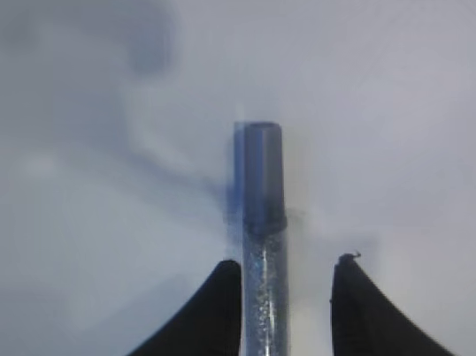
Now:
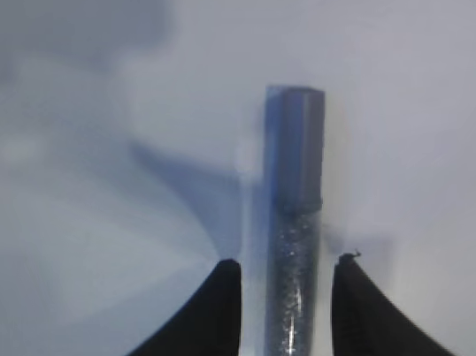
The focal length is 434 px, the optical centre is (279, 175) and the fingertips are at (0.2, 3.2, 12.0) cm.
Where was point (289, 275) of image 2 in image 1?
[261, 289]
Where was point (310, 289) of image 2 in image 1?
[281, 301]
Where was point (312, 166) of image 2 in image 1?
[275, 191]
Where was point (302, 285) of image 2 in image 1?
[273, 298]
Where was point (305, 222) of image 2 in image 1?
[272, 241]
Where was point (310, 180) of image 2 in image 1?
[274, 203]
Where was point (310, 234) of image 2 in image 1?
[276, 251]
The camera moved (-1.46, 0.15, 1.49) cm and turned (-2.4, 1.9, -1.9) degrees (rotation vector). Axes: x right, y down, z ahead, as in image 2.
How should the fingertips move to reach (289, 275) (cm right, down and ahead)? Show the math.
Match in image 1: (261, 289)
Lens distortion: small
With the camera's turn undone = (261, 289) rotated by (2.4, -1.9, 1.9) degrees = (243, 269)
Shift in x = 243 - 289 = -46 px
Pixels from centre = 243 - 279 = -36 px
Depth = (focal length * move right - pixels from centre * move ahead) / shift = (434 * (-1.46) - (-36) * 1.49) / (-46) = (-633.64 - (-53.64)) / (-46) = -580 / (-46) = 12.6 cm
Right of the camera = (x - centre x) * depth / focal length = (289 - 279) * 12.6 / 434 = 0.3 cm
Down from the camera = (y - centre y) * depth / focal length = (275 - 175) * 12.6 / 434 = 2.9 cm
Offset = (right, down, depth) - fingertips = (0.3, 2.9, 12.6) - (0.2, 3.2, 12.0) = (0.1, -0.3, 0.6) cm
Between the fingers? maybe
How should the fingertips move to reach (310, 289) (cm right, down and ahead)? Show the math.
Match in image 1: (281, 301)
Lens distortion: small
With the camera's turn undone = (281, 301) rotated by (2.4, -1.9, 1.9) degrees = (263, 281)
Shift in x = 263 - 310 = -47 px
Pixels from centre = 263 - 279 = -16 px
Depth = (focal length * move right - pixels from centre * move ahead) / shift = (434 * (-1.46) - (-16) * 1.49) / (-47) = (-633.64 - (-23.84)) / (-47) = -609.8 / (-47) = 13.0 cm
Right of the camera = (x - centre x) * depth / focal length = (310 - 279) * 13.0 / 434 = 0.9 cm
Down from the camera = (y - centre y) * depth / focal length = (289 - 175) * 13.0 / 434 = 3.4 cm
Offset = (right, down, depth) - fingertips = (0.9, 3.4, 13.0) - (0.2, 3.2, 12.0) = (0.7, 0.2, 1.0) cm
Between the fingers? maybe
